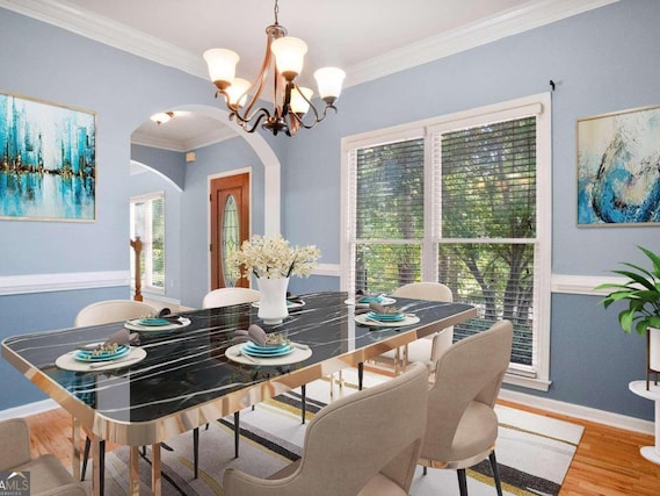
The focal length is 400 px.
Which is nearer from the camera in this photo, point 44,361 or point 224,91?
point 44,361

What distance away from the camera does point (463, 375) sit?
1308 millimetres

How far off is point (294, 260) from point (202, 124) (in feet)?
14.7

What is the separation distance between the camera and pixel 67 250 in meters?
2.96

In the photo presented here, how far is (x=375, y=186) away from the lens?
386cm

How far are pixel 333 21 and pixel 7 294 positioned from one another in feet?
9.76

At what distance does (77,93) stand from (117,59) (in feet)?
1.47

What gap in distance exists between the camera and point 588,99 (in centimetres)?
268

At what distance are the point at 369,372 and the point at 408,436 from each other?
2.75m

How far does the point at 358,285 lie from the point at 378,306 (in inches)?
82.6

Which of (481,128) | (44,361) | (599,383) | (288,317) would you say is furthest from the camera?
(481,128)

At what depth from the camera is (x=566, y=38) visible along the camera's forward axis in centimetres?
277

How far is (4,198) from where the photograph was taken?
8.71ft

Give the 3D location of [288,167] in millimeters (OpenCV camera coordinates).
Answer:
(-474, -907, 4579)

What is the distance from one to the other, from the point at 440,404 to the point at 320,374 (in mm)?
418

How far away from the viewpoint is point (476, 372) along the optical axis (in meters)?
1.33

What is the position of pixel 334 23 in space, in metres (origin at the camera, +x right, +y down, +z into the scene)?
(0.03, -1.68, 3.03)

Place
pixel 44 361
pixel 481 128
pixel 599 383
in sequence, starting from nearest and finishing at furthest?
pixel 44 361 → pixel 599 383 → pixel 481 128

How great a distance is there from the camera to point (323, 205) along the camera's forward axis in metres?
4.22

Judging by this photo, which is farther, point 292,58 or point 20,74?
point 20,74

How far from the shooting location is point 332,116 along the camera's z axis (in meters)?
4.13

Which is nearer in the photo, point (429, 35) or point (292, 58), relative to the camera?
point (292, 58)

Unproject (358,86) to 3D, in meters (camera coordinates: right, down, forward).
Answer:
(0.28, -1.56, 3.91)
